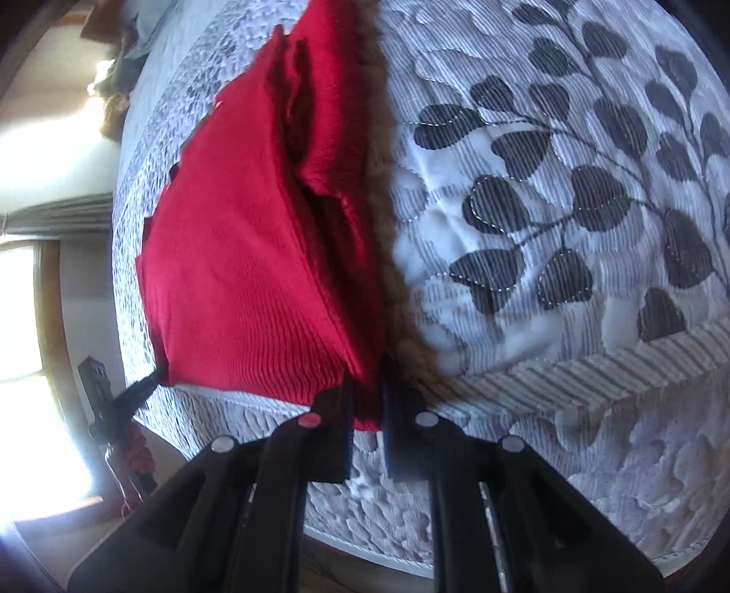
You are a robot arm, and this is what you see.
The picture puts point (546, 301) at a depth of 9.3 cm.
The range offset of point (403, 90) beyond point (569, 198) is 3.1 cm.
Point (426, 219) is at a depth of 11.6 cm.
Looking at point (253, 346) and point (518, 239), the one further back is point (253, 346).
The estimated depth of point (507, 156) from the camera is 9.3 cm.
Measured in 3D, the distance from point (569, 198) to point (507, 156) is 3.0 cm.
